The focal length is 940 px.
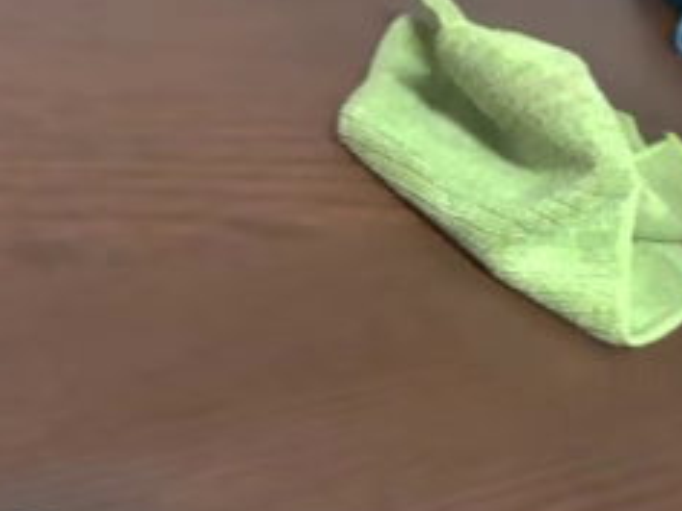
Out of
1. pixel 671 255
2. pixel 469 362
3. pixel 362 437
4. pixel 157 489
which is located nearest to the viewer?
pixel 157 489

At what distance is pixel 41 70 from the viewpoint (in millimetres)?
421

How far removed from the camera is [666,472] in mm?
340

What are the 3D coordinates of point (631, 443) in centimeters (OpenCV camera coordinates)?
(11.1, 7.2, 34.6)

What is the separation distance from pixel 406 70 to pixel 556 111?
0.354 ft

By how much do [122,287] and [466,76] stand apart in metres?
0.186

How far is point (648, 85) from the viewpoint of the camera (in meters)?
0.600

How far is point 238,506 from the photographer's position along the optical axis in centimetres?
28.5

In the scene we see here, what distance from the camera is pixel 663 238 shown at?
429 millimetres

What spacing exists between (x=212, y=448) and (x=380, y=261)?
120 mm

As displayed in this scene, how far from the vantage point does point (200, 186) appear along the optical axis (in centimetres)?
39.2

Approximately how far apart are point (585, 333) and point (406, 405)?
0.326 feet

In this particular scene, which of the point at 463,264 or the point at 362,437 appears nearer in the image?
the point at 362,437

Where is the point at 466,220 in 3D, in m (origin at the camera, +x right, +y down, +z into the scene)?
(0.055, -0.015, 0.397)

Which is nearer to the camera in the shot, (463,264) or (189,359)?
(189,359)

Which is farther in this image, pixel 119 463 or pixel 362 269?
pixel 362 269

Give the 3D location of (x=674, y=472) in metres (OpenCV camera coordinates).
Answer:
(0.126, 0.082, 0.342)

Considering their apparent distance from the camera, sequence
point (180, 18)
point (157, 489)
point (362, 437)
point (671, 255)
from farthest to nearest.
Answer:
1. point (180, 18)
2. point (671, 255)
3. point (362, 437)
4. point (157, 489)

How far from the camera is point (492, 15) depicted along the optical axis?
609 mm

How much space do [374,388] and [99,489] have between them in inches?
3.89

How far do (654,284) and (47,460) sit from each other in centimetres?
26.1

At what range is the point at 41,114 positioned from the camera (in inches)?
15.70

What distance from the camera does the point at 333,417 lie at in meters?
0.319
